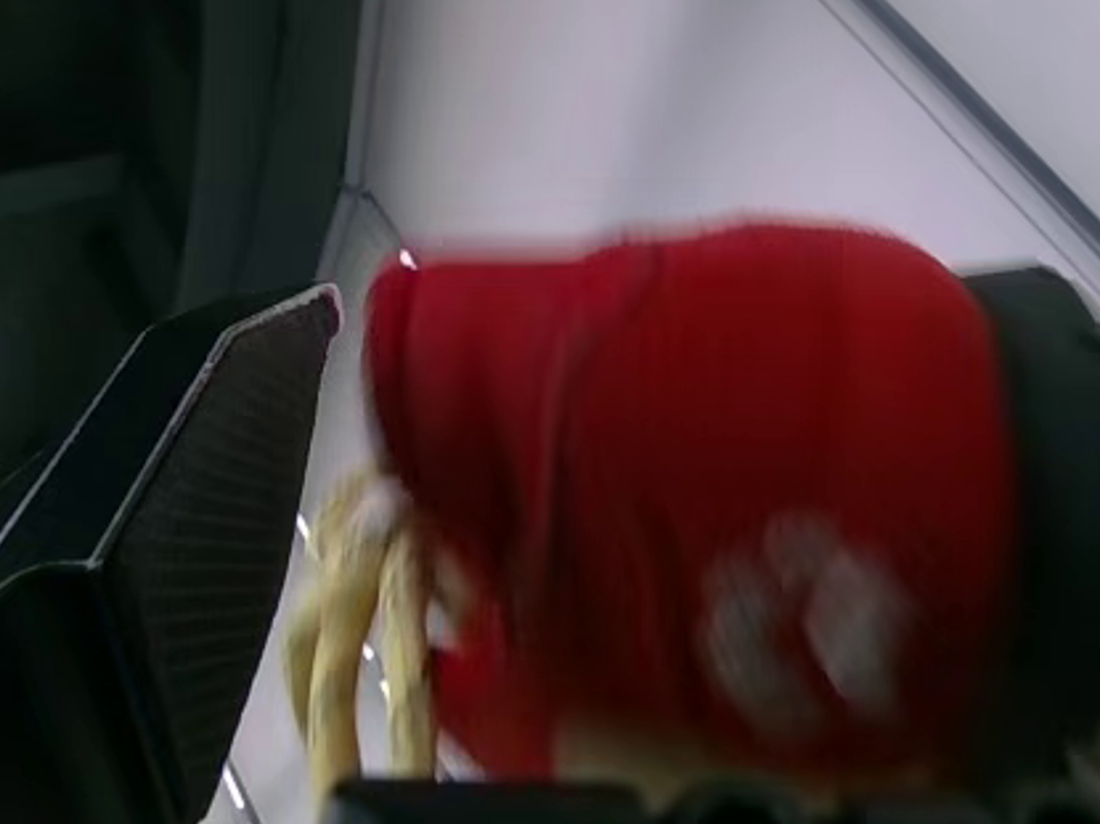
* **the red fabric at column 616, row 422 grasp width:** 49 mm
* **the red fabric at column 616, row 422 camera distance:** 83 mm
